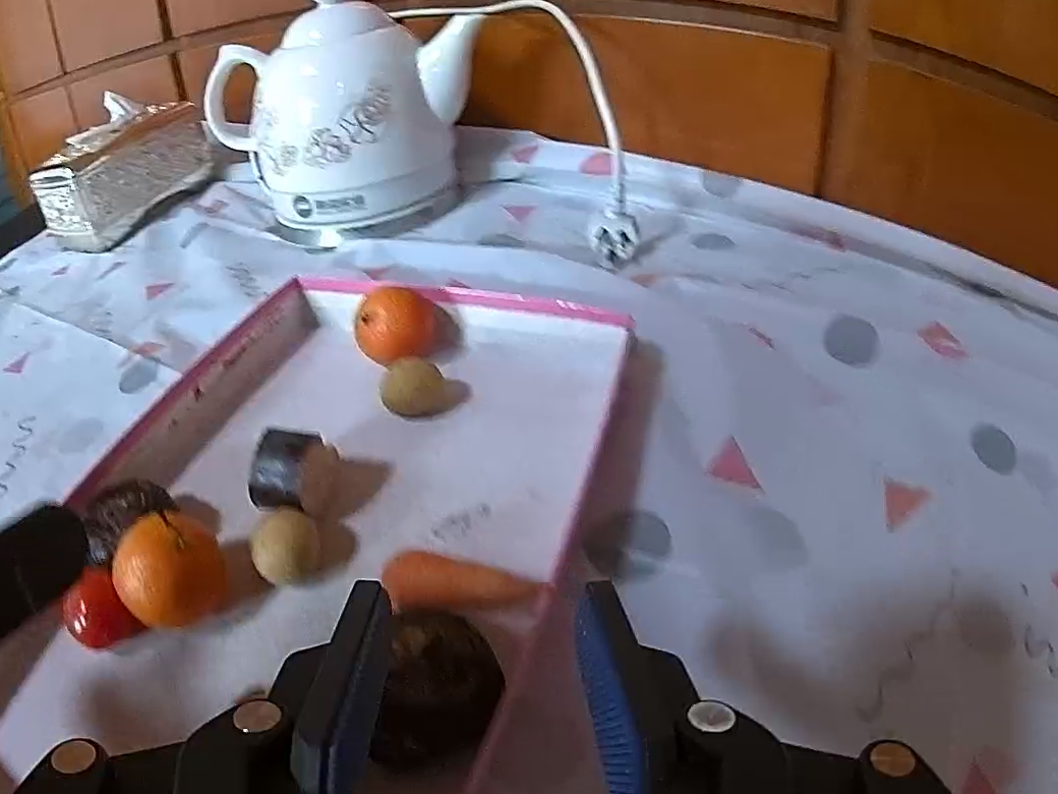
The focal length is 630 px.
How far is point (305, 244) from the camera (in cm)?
44.7
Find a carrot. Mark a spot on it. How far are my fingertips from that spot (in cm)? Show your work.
Where the fingertips would meet: at (486, 602), depth ~ 12.9 cm
Carrot: at (459, 580), depth ~ 19.6 cm
Forward = object depth - fingertip depth = 19.6 - 12.9 = 6.7 cm
Right of the fingertips ~ -0.8 cm
Down from the fingertips ~ 1.2 cm
Total distance = sqrt(forward**2 + right**2 + down**2) = sqrt(6.7**2 + (-0.8)**2 + 1.2**2) = 6.9 cm
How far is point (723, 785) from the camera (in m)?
0.065
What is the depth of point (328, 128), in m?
0.375
